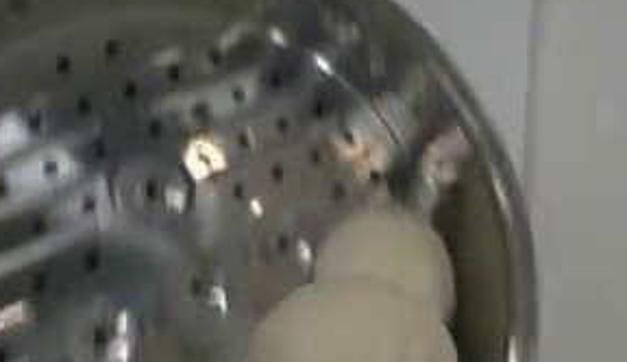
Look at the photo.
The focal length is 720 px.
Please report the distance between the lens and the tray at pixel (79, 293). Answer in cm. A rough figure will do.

33 centimetres.

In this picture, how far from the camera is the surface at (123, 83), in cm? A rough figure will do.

37 centimetres.

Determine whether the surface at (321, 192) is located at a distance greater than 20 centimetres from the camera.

Yes.

